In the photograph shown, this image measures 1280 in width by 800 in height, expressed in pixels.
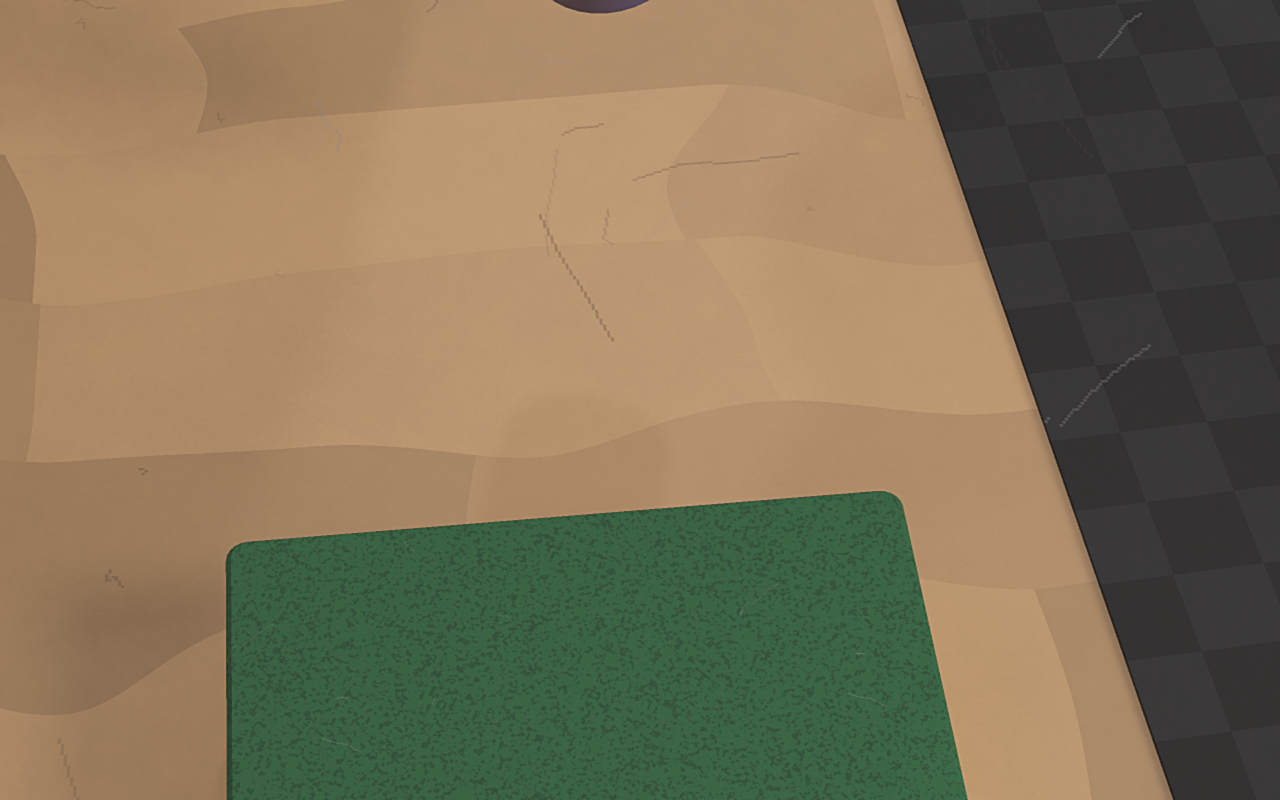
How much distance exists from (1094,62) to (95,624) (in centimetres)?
24.4

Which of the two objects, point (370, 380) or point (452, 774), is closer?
point (452, 774)

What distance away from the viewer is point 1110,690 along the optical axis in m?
0.447

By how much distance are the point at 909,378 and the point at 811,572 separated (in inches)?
3.20

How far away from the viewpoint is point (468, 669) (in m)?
0.410

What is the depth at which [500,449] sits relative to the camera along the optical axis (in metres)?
0.482

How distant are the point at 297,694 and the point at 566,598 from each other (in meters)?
0.046

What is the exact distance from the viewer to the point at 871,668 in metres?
0.411

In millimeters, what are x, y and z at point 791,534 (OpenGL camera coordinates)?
(25, -22, -428)

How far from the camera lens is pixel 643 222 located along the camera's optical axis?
1.707 feet

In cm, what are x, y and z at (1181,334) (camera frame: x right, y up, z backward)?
(10.6, 1.3, -50.0)

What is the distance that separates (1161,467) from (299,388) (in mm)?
164

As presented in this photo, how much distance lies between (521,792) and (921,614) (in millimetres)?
73

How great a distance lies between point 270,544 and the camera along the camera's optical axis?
426 mm

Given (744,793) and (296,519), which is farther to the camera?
(296,519)

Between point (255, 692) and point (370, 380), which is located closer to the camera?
point (255, 692)

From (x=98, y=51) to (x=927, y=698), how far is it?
9.84 inches

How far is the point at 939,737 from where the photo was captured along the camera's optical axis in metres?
0.402

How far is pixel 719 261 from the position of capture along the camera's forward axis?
1.685ft

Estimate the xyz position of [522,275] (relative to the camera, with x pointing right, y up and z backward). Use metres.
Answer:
(-0.023, 0.025, -0.511)

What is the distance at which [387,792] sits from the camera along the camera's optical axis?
39.5 cm
